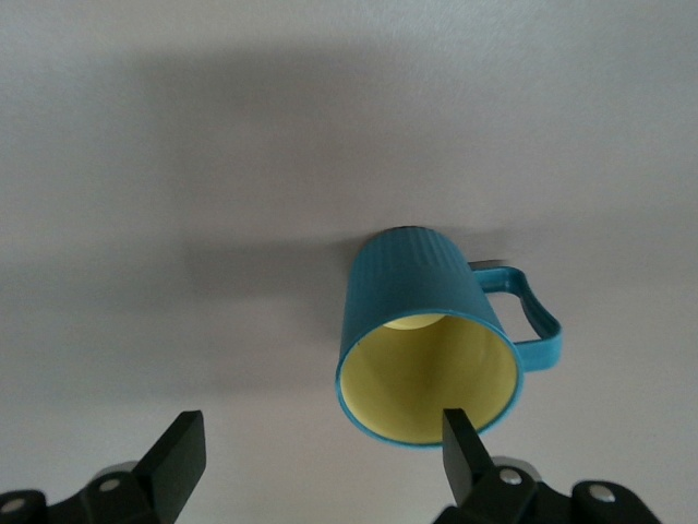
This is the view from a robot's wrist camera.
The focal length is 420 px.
Looking through the back of a transparency of this image, is the cup on the right or left of the handle? Answer: right
If a robot misplaced the cup onto the handle's location, which direction in the image fixes it, right or left? Answer: left
